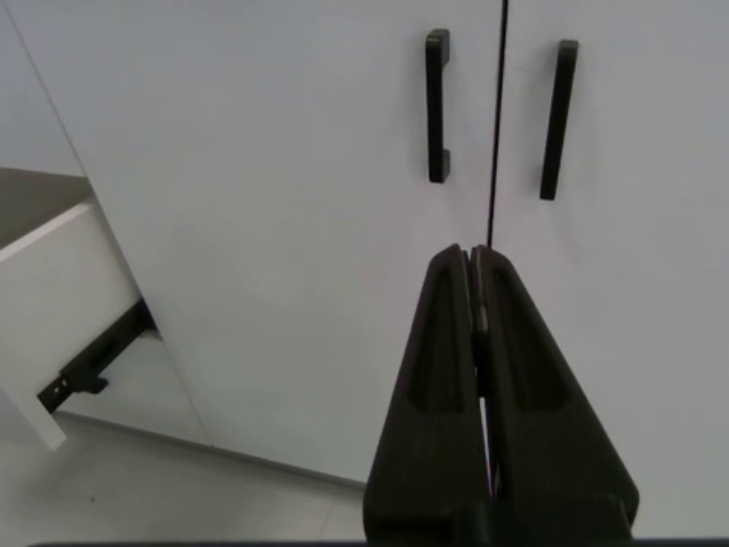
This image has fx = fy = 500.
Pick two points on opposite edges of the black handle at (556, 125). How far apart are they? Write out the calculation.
True span ≈ 10.1 cm
Edge pixels: (546, 200), (569, 40)
Apparent span = √((569 − 546)² + (200 − 40)²) = 162 px
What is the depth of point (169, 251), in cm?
50.4
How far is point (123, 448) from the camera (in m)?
0.812
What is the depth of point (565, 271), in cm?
39.8
